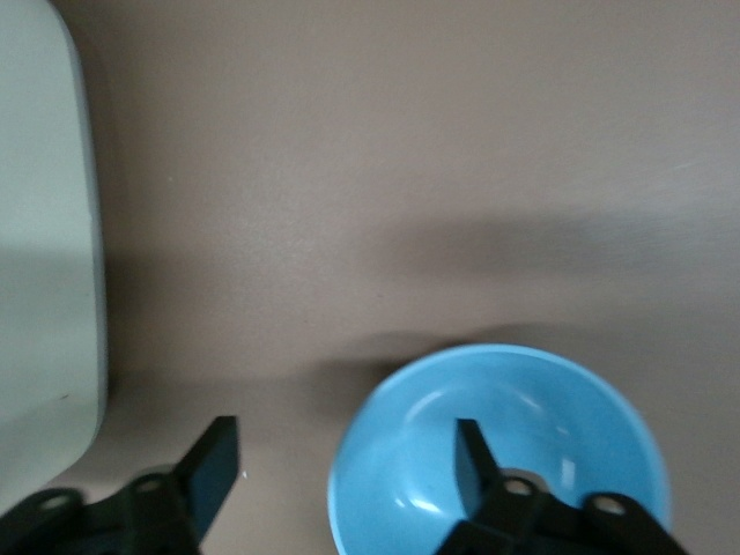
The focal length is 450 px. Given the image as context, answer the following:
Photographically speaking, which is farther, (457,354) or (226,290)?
(226,290)

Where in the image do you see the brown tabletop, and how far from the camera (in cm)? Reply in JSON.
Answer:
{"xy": [406, 175], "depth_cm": 22.3}

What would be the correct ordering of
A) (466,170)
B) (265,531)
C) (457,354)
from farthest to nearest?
(265,531) → (466,170) → (457,354)

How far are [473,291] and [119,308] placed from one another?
186 mm

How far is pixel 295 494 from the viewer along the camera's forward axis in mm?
241

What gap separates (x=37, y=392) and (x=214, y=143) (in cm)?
13.6

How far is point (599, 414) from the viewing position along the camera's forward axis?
195 mm

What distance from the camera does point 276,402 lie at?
0.777 feet

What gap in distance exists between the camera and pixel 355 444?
0.657 ft

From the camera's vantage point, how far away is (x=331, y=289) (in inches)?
9.05

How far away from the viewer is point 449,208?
0.733ft

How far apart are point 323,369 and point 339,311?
0.032 metres

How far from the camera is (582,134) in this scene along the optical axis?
0.711 feet

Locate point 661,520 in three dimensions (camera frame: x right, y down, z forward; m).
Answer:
(0.119, 0.098, 0.183)

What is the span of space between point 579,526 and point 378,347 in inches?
5.47

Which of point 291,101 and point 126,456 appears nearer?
point 291,101

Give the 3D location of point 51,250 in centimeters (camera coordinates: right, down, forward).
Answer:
(-13.7, -1.4, 18.9)

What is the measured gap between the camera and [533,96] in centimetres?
21.6
